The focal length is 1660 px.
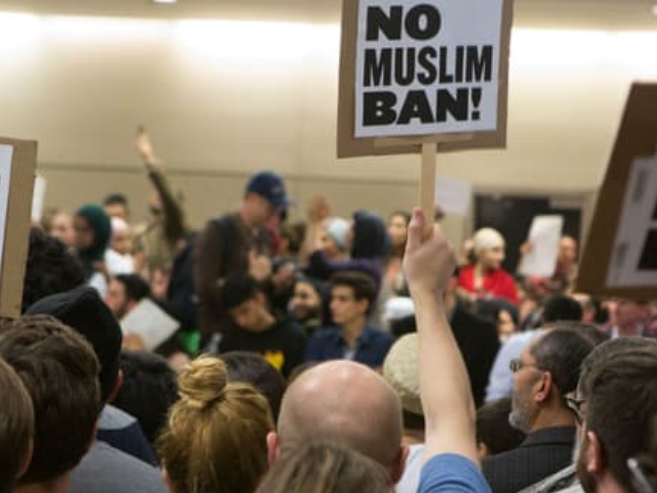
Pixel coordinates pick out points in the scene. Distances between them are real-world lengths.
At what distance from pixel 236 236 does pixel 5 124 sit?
845 centimetres

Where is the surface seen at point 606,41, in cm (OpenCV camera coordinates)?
(284, -210, 1712)

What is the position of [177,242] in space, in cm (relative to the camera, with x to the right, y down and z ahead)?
(-110, -3, 1211)

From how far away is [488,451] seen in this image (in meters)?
5.33

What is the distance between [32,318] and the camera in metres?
3.35

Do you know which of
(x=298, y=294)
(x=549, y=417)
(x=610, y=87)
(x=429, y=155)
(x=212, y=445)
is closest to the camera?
(x=212, y=445)

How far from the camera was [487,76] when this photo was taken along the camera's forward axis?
12.5ft

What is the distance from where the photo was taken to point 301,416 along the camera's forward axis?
10.1 ft

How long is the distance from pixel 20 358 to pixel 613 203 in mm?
1227

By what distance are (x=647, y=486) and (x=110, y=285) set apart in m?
6.74

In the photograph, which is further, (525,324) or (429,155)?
(525,324)

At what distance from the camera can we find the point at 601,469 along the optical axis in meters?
2.89

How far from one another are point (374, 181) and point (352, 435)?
47.0ft

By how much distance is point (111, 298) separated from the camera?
29.8 ft

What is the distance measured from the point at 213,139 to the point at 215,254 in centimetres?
798

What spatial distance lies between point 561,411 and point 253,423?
1.66 meters

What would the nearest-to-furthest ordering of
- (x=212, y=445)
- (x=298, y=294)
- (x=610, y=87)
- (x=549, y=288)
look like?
(x=212, y=445) < (x=298, y=294) < (x=549, y=288) < (x=610, y=87)

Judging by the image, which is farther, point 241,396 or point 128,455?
point 128,455

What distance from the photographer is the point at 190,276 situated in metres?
10.6

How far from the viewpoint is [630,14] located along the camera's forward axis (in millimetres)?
15249

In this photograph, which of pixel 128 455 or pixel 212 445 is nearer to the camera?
pixel 212 445

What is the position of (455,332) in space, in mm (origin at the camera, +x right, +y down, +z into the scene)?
(602, 407, 7882)

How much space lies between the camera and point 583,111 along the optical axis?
17.3 m
